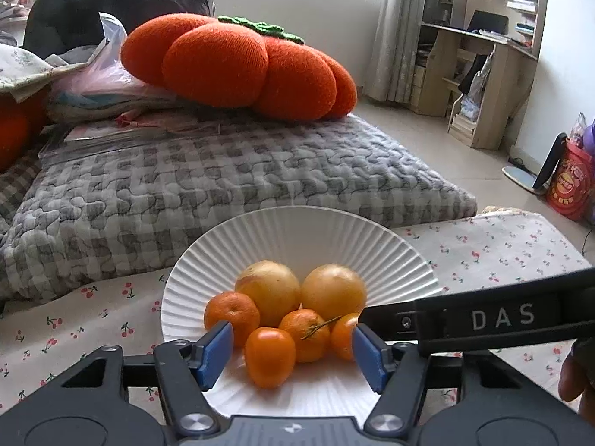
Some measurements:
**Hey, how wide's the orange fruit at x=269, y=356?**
Width-wise, the orange fruit at x=269, y=356 comes in at 32mm.

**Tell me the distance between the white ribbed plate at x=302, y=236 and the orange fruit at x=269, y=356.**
The orange fruit at x=269, y=356 lies at a distance from the white ribbed plate at x=302, y=236 of about 134mm.

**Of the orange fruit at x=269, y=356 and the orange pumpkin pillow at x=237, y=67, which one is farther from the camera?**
Of the orange pumpkin pillow at x=237, y=67 and the orange fruit at x=269, y=356, the camera is farther from the orange pumpkin pillow.

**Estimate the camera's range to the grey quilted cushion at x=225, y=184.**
The estimated depth of the grey quilted cushion at x=225, y=184 from the camera is 300mm.

